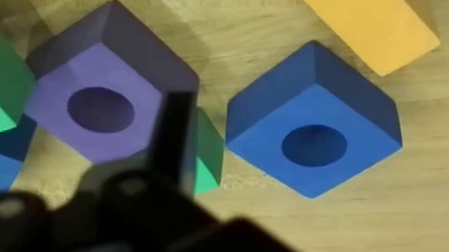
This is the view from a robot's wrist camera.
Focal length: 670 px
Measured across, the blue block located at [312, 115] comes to 8.4 cm.
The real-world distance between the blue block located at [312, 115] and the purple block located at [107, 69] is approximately 11.3 cm.
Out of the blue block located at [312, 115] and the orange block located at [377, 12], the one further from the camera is the blue block.
